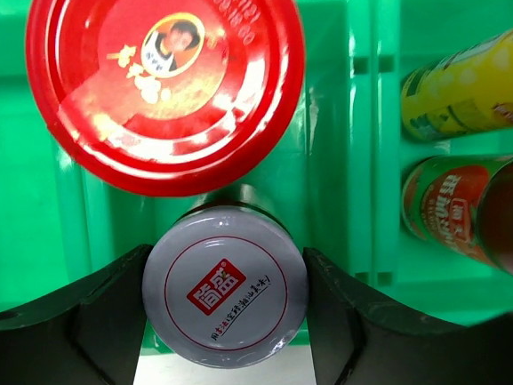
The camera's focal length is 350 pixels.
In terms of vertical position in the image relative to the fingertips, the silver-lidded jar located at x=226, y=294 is further down.
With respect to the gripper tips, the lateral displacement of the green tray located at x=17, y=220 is 138 mm left.
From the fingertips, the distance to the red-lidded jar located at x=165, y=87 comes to 83 mm.
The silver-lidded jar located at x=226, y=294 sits 31 mm from the gripper's fingertips.
